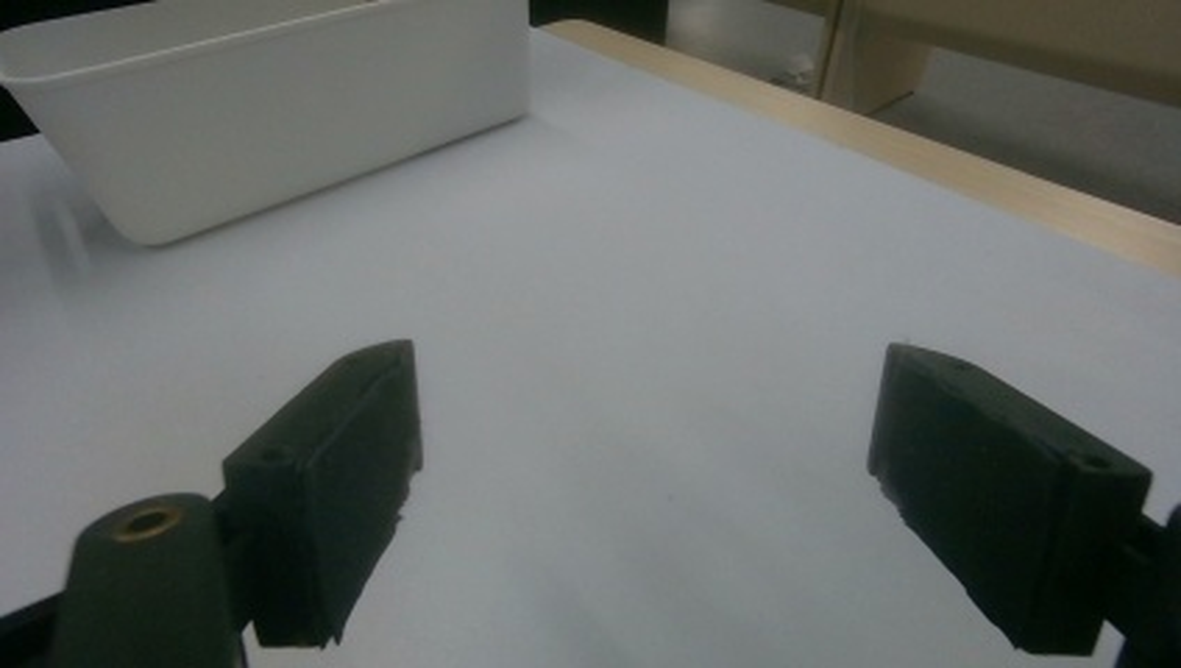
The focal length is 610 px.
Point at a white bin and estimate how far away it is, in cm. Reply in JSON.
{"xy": [210, 104], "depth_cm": 29.8}
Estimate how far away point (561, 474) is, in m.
0.218
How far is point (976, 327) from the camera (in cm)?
26.7
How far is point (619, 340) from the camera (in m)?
0.267
